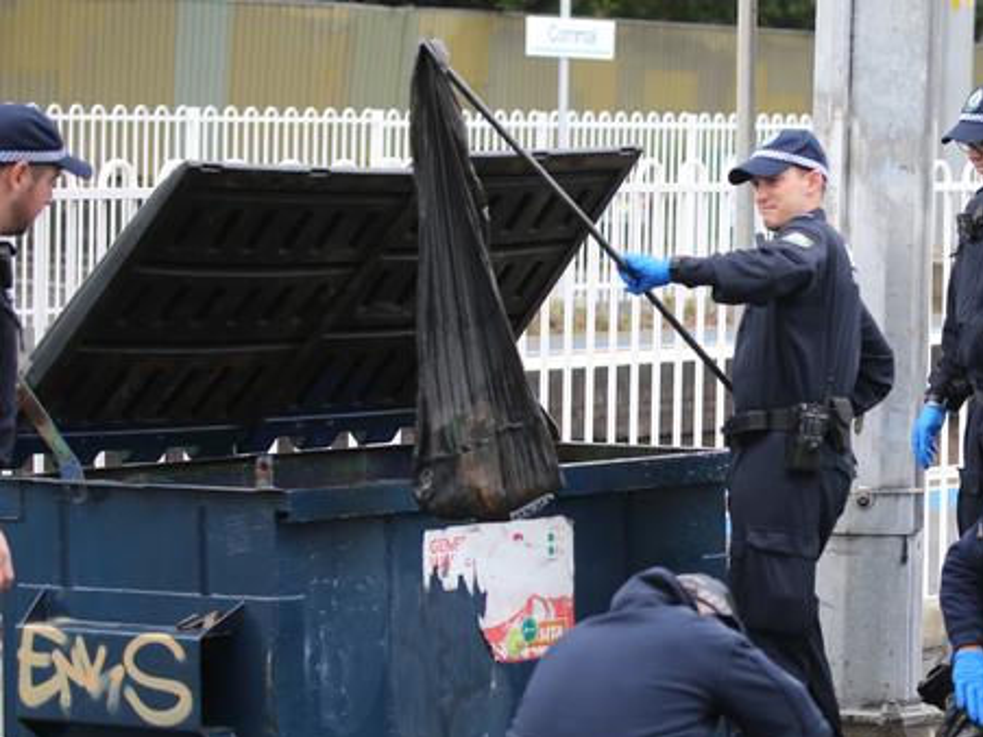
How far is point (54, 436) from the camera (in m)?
12.680
